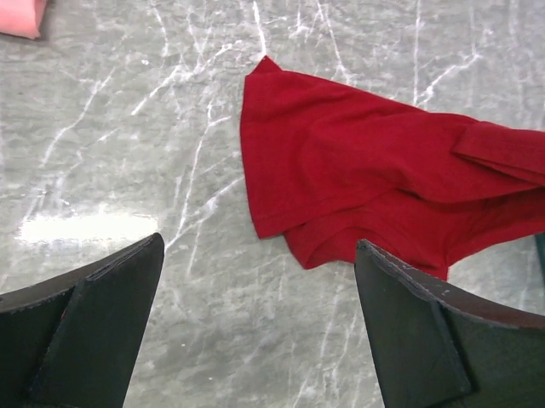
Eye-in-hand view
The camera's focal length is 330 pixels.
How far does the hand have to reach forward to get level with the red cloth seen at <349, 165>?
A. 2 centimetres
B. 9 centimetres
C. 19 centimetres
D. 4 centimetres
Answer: C. 19 centimetres
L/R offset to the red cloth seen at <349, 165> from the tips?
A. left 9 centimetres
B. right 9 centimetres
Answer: B. right 9 centimetres
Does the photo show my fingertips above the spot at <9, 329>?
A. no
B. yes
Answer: B. yes
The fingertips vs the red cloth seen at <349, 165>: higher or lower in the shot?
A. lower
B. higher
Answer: A. lower
